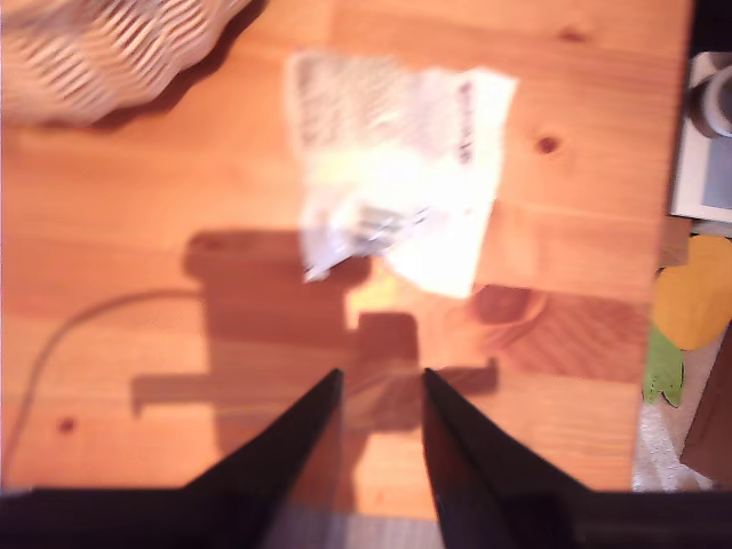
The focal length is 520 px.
Prompt: depth of point (302,221)
Use a full sentence.
Response: The image puts point (302,221) at a depth of 24.9 centimetres.

Prompt: Please give distance of point (196,517) from point (553,176). Use a full sentence.
Response: Point (553,176) lies at a distance from point (196,517) of about 27.4 centimetres.

Prompt: Work out how far point (436,185) is from the camera's viewpoint. Use a full sentence.
Response: From the viewpoint of this photo, point (436,185) is 24.6 centimetres away.

Prompt: Which has the larger distance to the camera, point (196,517) or point (493,203)? Use a full sentence.
Response: Ranking point (196,517) and point (493,203) by depth, the farther comes out as point (493,203).

Prompt: What's the distance between point (651,460) and point (302,221)? Use a full sentence.
Response: The distance from point (651,460) to point (302,221) is 114.8 centimetres.

Prompt: depth of point (604,366)
Use a full sentence.
Response: From where the picture was taken, point (604,366) is about 29.0 centimetres away.

Prompt: What's the depth to point (553,176)? Use a full sentence.
Response: The estimated depth of point (553,176) from the camera is 28.8 centimetres.

Prompt: How far away from the viewer does point (651,460) sit? Use a full sentence.
Response: In camera coordinates, point (651,460) has a depth of 111.4 centimetres.

